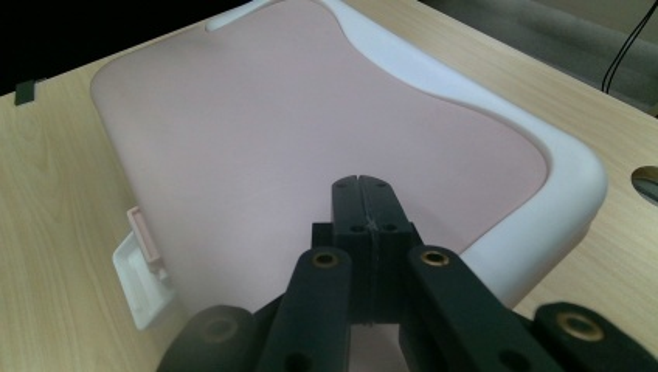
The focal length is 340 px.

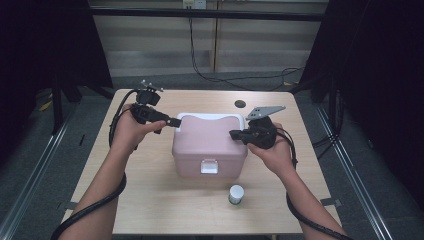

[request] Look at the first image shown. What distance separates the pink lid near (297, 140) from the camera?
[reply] I'd say 12.7cm.
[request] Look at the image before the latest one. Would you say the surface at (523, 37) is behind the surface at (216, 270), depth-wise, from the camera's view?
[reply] Yes
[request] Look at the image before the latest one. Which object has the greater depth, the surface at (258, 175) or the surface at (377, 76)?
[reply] the surface at (377, 76)
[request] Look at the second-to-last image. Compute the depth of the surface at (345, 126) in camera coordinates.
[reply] That's 13.1cm.
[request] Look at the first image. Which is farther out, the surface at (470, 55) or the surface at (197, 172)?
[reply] Probably the surface at (470, 55).
